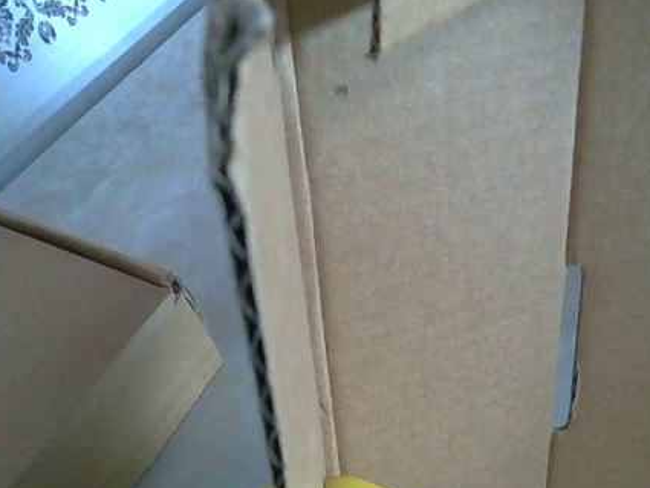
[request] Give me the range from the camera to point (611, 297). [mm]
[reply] 108 mm
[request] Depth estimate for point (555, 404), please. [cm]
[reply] 11.8 cm
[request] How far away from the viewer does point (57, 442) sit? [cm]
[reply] 18.4 cm
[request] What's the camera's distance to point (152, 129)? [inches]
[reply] 15.2 in
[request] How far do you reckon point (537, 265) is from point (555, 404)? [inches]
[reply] 1.3 in
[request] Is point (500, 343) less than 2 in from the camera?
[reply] no
